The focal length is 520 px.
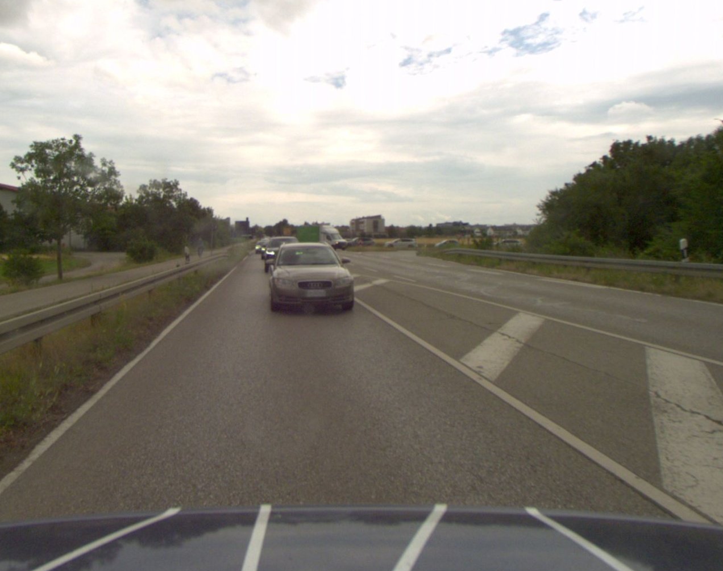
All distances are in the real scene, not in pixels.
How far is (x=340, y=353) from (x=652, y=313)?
704cm

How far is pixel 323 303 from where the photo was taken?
1047 centimetres

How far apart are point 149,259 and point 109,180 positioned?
16985 mm

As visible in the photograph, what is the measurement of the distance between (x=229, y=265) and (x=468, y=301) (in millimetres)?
17695

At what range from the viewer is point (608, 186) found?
102 ft

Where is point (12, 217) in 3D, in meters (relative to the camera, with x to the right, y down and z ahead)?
(-39.33, -7.44, 51.54)

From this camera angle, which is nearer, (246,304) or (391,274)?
(246,304)

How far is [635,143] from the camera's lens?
45.5 m

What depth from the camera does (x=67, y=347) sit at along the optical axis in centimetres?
652

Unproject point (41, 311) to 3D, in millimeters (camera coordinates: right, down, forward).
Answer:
(-8108, 708, 11871)

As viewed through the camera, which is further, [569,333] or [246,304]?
[246,304]

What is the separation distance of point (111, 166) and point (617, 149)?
1540 inches

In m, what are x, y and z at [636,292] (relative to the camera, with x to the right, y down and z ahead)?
(6.80, 0.13, 14.94)

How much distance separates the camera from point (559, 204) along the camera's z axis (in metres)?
32.4

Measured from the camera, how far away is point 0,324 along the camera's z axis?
389 inches

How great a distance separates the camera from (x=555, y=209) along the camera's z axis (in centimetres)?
3247

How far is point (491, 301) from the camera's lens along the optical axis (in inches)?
522

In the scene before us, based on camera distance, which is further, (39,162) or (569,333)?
(39,162)

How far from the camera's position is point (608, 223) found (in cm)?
3171

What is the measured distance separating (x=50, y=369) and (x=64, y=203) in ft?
64.2

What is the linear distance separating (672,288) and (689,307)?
2217 mm

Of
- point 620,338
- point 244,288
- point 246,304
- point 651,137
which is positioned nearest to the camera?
point 620,338

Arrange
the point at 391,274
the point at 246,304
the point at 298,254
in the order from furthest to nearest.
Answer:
the point at 391,274 → the point at 246,304 → the point at 298,254
